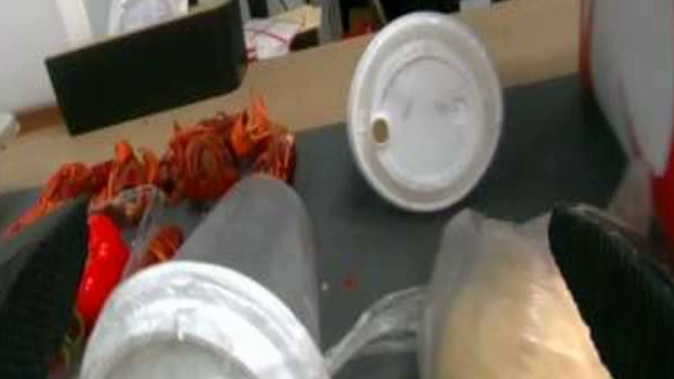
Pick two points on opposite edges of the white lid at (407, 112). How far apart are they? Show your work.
Actual span ≈ 9.4 cm
Edge pixels: (347, 112), (501, 112)
Span in the image = 501 − 347 = 154 px
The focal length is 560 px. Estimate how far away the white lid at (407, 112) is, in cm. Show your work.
Depth = focal length × actual span ÷ span in the image = 560 × 9.4 ÷ 154 = 34.2 cm
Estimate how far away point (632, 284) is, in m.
0.10
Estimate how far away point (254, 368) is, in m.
0.16
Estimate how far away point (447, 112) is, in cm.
34.2
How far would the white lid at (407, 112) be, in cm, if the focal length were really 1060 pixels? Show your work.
Depth = focal length × actual span ÷ span in the image = 1060 × 9.4 ÷ 154 = 64.7 cm
